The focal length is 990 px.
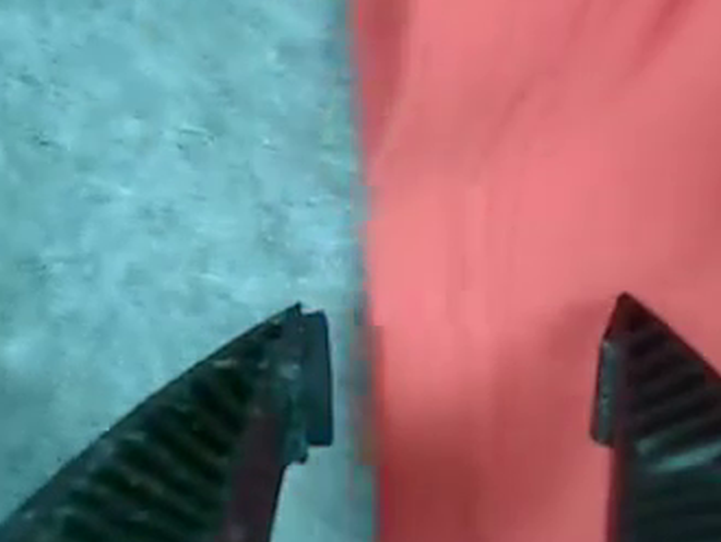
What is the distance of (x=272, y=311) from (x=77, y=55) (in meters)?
0.042

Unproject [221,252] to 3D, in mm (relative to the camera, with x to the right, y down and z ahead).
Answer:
(-19, -3, 133)

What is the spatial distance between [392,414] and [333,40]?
5.2cm

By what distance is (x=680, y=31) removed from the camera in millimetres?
109

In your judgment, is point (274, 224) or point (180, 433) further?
point (274, 224)

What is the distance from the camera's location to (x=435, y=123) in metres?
0.114

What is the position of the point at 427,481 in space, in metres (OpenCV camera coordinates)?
(0.009, 0.030, 0.143)

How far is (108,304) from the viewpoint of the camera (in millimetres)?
139

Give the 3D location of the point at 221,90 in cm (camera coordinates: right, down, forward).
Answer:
(-1.7, -2.2, 12.1)

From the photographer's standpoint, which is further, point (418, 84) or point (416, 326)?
point (416, 326)

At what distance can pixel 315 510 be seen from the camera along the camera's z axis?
156 millimetres

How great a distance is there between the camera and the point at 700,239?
0.120 m

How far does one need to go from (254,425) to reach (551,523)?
5.3 centimetres

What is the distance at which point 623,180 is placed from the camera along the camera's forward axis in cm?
12.0

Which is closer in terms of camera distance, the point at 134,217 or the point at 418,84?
the point at 418,84

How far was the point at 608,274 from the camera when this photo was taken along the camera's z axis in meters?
0.126

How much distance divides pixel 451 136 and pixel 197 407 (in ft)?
0.139

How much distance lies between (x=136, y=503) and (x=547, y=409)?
0.060 meters

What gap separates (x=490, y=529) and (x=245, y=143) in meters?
0.066

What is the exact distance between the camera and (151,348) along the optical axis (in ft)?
0.467

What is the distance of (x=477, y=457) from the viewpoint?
0.460 ft
